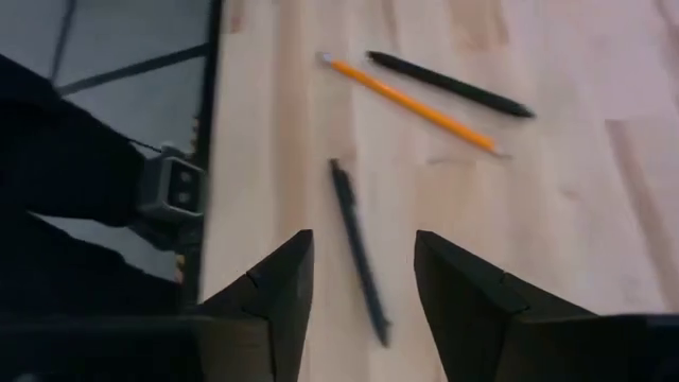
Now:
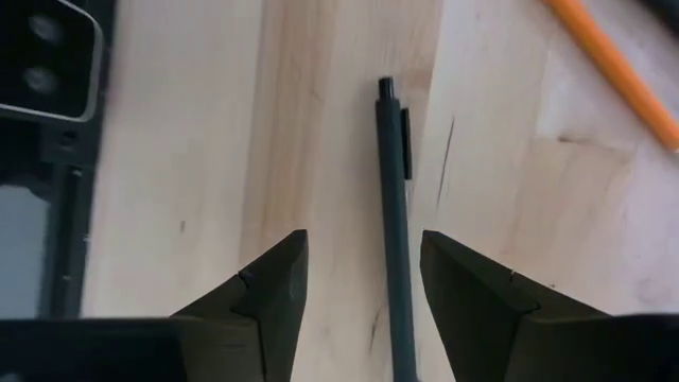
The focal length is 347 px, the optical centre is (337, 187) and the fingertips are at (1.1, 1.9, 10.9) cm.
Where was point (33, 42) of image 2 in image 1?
[181, 182]
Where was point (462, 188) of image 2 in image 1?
[386, 204]
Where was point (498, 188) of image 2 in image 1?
[405, 198]
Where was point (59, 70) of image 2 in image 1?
[190, 192]
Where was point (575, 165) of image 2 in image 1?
[443, 175]
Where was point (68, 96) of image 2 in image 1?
[193, 203]
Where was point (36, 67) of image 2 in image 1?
[182, 192]
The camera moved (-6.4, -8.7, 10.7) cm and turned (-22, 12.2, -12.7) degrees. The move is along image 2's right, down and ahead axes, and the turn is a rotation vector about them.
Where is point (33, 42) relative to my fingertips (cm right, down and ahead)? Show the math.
Same point in image 1: (181, 182)
Lens distortion: small
Without the rotation = (181, 182) rotated by (22, -12.2, 12.7) degrees = (79, -25)
Disparity in y = -25 - 42 = -67 px
Pixels from centre = -25 - 187 = -212 px
Depth = (focal length · move down - pixels from centre · move ahead) / disparity = (347 · (-8.7) - (-212) · 10.7) / (-67) = (-3018.9 - (-2268.4)) / (-67) = -750.5 / (-67) = 11.2 cm
Right of the camera ≈ -10.0 cm
Down from the camera ≈ -4.7 cm
Offset = (right, down, depth) - fingertips = (-10.0, -4.7, 11.2) - (1.1, 1.9, 10.9) = (-11.1, -6.6, 0.3) cm
Is that point where the fingertips would close? no
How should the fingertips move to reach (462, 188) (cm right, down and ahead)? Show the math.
Same point in image 1: (386, 204)
Lens distortion: small
Without the rotation = (386, 204) rotated by (22, -12.2, 12.7) degrees = (322, 70)
Disparity in x = 322 - 462 = -140 px
Pixels from centre = 322 - 337 = -15 px
Depth = (focal length · move right - pixels from centre · move ahead) / disparity = (347 · (-6.4) - (-15) · 10.7) / (-140) = (-2220.8 - (-160.5)) / (-140) = -2060.3 / (-140) = 14.7 cm
Right of the camera = (x - centre x) · depth / focal length = (462 - 337) · 14.7 / 347 = 5.3 cm
Down from the camera = (y - centre y) · depth / focal length = (188 - 187) · 14.7 / 347 = 0.0 cm
Offset = (right, down, depth) - fingertips = (5.3, 0.0, 14.7) - (1.1, 1.9, 10.9) = (4.2, -1.9, 3.8) cm
Is that point where the fingertips would close? no
